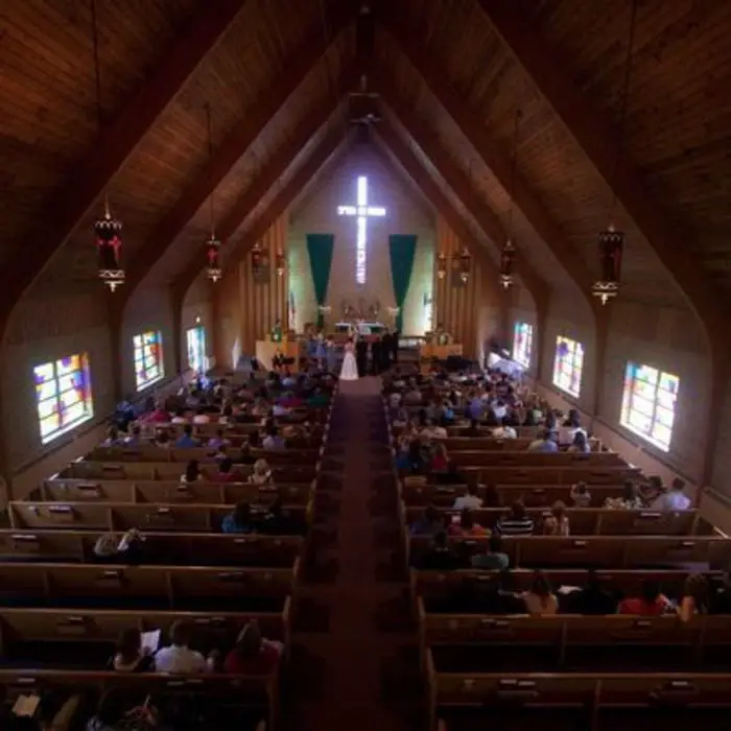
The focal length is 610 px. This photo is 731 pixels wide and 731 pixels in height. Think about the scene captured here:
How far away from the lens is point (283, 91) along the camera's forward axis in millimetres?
10922

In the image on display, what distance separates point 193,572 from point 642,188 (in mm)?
7815

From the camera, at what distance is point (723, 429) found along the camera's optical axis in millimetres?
9422

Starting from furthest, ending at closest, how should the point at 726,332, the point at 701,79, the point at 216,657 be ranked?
the point at 726,332
the point at 701,79
the point at 216,657

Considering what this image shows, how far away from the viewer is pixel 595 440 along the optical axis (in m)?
12.0

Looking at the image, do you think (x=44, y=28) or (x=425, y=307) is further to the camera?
(x=425, y=307)

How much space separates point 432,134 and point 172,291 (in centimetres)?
861

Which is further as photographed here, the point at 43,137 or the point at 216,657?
the point at 43,137

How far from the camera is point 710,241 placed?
27.8 feet

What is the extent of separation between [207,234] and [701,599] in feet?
46.7

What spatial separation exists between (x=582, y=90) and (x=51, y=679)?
8987 millimetres

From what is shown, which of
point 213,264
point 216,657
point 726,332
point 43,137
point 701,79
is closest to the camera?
point 216,657

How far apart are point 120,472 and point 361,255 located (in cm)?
1741

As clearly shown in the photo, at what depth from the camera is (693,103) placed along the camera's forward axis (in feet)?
21.7

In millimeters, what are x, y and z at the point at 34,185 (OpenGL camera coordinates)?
(-4471, 2437, -8195)

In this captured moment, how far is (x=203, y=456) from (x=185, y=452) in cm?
31

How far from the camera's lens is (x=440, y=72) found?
1072 centimetres

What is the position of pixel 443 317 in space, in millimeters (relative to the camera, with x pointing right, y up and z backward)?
(3094, 1890, -24094)

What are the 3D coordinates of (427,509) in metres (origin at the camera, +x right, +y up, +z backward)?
(0.79, -1.82, -7.68)

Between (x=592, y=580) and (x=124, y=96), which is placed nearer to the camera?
(x=592, y=580)

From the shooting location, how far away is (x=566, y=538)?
24.1 feet

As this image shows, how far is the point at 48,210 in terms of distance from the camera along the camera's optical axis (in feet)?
29.0

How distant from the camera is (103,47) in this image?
7.07 metres
